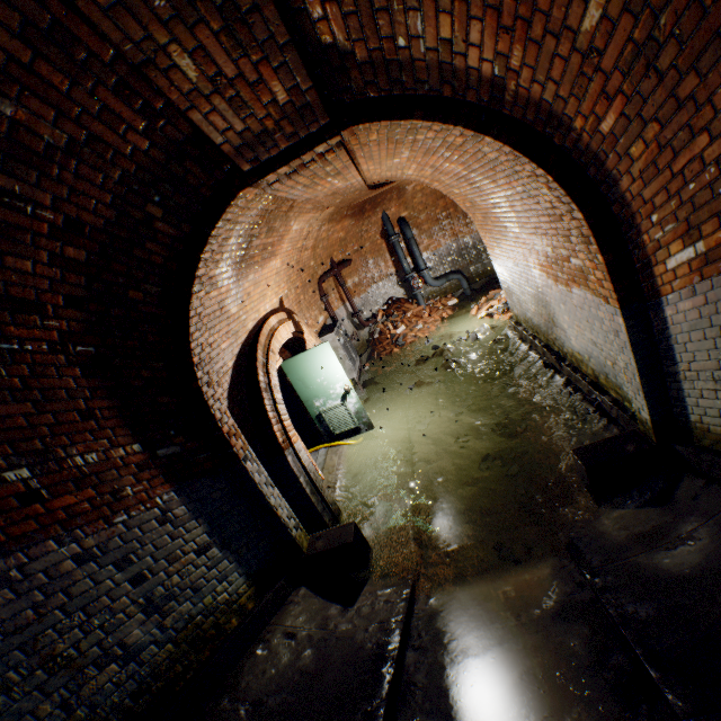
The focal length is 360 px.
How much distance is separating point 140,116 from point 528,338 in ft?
23.7

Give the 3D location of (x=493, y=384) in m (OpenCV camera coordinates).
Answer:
(2.78, 0.50, 7.51)

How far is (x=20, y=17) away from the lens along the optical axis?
5.44ft

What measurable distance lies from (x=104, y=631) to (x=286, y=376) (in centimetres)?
504

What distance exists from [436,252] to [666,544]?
11.0 meters

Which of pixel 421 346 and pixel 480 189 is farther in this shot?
pixel 421 346

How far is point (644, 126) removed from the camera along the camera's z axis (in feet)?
7.19

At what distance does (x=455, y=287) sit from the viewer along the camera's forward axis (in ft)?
42.8

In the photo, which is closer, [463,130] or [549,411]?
[463,130]

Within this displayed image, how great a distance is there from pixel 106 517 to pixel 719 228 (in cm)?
455

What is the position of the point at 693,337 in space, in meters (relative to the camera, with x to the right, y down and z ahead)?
(2.60, -0.18, 2.81)

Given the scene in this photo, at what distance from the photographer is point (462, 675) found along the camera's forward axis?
267 cm

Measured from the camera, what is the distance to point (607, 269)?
10.2ft

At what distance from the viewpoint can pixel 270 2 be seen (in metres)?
1.92

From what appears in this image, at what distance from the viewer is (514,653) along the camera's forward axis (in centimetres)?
268

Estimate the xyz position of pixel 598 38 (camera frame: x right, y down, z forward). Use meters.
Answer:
(1.29, -1.74, 1.95)

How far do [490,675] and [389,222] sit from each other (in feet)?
36.3

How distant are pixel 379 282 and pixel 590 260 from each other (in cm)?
942

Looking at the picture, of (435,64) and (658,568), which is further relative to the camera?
(658,568)

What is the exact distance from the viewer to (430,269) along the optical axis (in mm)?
12047

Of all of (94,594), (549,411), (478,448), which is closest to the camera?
(94,594)

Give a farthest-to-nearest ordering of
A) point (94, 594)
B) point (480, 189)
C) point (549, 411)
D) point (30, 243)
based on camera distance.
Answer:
1. point (549, 411)
2. point (480, 189)
3. point (94, 594)
4. point (30, 243)

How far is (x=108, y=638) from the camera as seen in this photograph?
96.0 inches
